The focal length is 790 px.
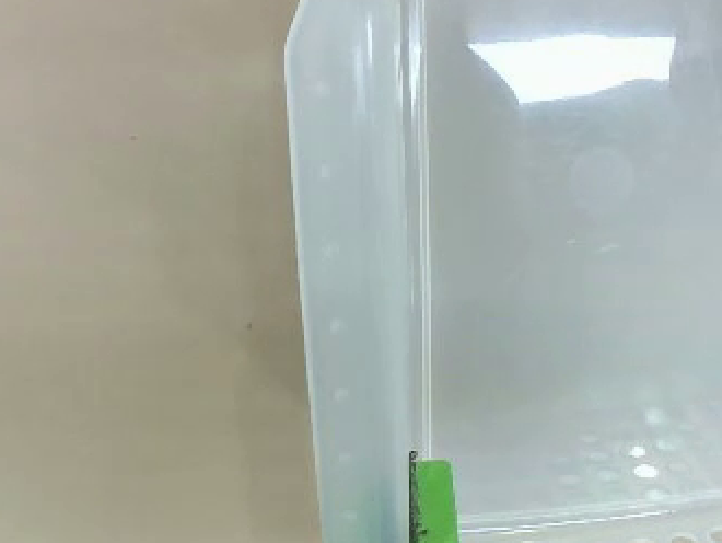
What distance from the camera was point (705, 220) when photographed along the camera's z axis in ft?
0.595

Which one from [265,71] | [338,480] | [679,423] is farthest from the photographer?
[679,423]

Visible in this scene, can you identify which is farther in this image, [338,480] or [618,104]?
[618,104]

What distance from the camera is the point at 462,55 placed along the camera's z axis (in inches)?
6.59

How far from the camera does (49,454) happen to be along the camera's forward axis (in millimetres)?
208

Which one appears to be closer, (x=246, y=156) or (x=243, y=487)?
(x=246, y=156)

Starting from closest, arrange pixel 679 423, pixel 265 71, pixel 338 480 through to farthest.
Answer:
1. pixel 338 480
2. pixel 265 71
3. pixel 679 423

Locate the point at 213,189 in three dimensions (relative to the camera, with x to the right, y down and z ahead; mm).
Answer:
(-34, -19, 180)

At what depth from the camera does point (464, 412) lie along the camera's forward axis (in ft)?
0.662

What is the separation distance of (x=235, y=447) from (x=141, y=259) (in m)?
0.056

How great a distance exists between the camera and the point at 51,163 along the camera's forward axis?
0.178 meters

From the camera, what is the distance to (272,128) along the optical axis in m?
0.174

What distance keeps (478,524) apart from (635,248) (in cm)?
8.7

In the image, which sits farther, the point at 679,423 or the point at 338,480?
the point at 679,423

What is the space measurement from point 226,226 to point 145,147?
1.04 inches

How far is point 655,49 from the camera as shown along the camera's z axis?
0.548 ft

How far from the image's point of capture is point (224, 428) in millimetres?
202

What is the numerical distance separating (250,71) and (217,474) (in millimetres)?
106

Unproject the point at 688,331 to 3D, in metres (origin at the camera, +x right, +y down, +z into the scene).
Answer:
(0.083, 0.015, 0.191)

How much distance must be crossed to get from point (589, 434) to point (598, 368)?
0.76 inches

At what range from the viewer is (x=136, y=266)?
187mm

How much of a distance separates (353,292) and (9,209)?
0.120 m

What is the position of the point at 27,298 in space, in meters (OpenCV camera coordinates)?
(-0.085, 0.007, 0.191)
